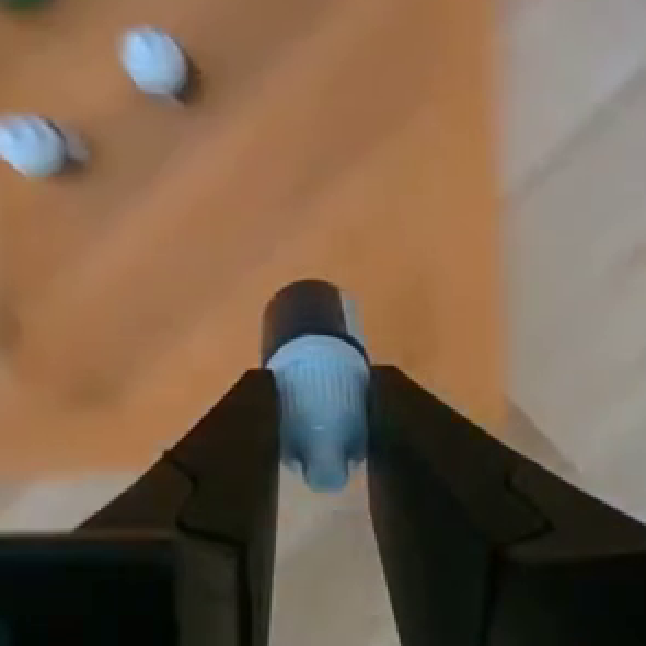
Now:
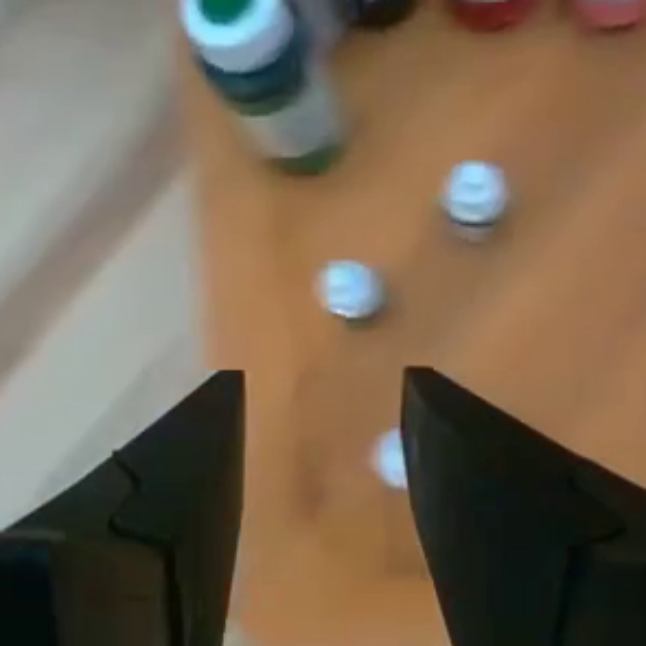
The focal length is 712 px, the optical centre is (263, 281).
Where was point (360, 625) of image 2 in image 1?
[43, 441]
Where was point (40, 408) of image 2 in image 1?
out of view
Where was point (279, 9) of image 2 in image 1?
out of view
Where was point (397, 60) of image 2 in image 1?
out of view
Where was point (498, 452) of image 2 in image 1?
on the gripper
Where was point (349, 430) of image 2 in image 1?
[44, 274]
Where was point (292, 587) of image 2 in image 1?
out of view
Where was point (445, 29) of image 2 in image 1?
out of view
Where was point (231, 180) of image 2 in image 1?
out of view
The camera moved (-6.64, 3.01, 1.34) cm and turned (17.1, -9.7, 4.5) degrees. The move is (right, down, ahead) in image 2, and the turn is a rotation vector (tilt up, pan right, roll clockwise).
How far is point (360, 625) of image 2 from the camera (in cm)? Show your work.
In image 1: (43, 441)
Lens distortion: small
Without the rotation = (43, 441) rotated by (-17.1, 9.7, -4.5) degrees = (175, 691)
Shift in x = 175 - 360 = -185 px
Pixels from centre = 175 - 263 = -88 px
Depth = (focal length * move right - pixels from centre * move ahead) / shift = (712 * (-6.64) - (-88) * 1.34) / (-185) = (-4727.68 - (-117.92)) / (-185) = -4609.76 / (-185) = 24.9 cm
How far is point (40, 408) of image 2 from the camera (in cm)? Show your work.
In image 1: out of view, so can't triangulate
Depth ≈ 29.5 cm
